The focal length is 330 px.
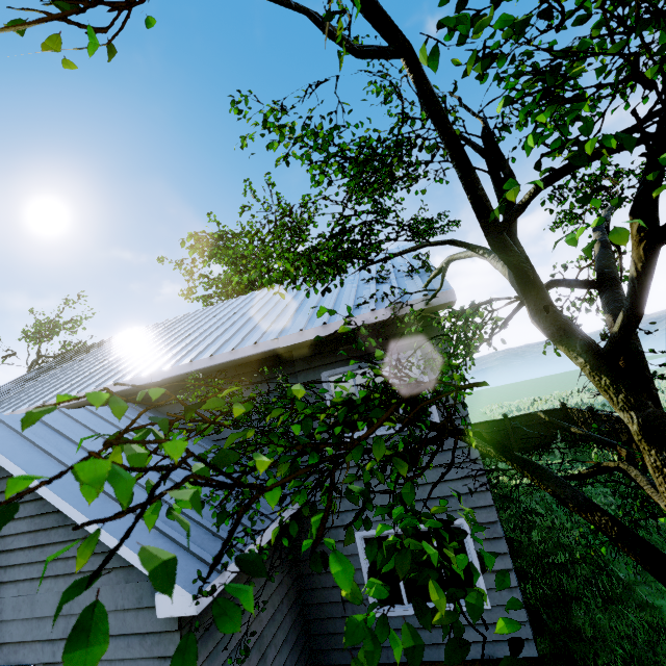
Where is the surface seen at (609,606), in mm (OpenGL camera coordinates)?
(4803, -4749, -5789)

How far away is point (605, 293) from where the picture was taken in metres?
2.59

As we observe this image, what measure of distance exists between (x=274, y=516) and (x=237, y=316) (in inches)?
220

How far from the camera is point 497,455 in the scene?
2.80 meters

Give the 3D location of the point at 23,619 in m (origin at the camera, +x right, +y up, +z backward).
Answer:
(-3.90, -3.62, -4.20)

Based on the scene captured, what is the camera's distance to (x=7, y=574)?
4367 millimetres

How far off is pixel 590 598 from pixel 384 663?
13.2 ft

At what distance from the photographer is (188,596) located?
11.1 feet

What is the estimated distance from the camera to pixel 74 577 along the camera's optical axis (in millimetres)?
4105

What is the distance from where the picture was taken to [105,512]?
4.00m

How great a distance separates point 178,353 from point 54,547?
4294mm

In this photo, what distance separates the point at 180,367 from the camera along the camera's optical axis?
22.6 ft

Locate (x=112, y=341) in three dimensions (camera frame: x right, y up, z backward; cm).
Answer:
(-854, -34, -1291)

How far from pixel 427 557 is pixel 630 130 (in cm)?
245

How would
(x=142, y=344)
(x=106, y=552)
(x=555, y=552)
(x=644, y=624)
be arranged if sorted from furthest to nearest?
1. (x=142, y=344)
2. (x=555, y=552)
3. (x=644, y=624)
4. (x=106, y=552)

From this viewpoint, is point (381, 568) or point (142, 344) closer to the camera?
point (381, 568)

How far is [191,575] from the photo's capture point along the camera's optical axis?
3590 mm

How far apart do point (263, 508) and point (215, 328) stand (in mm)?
5024

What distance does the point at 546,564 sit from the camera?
7434 millimetres

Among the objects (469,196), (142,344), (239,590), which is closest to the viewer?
(239,590)

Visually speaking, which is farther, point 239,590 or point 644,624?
point 644,624

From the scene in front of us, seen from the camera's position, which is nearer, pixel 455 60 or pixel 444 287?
pixel 455 60

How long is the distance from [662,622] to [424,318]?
21.0 feet
